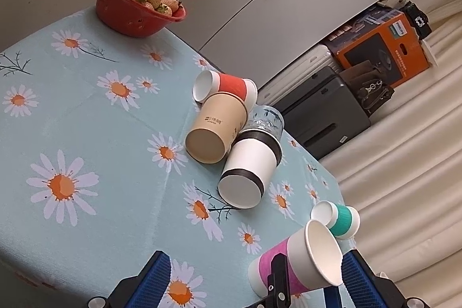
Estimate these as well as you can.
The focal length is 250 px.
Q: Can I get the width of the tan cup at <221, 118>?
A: approximately 5.4cm
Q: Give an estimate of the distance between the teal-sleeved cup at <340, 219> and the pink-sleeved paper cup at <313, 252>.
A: approximately 24.5cm
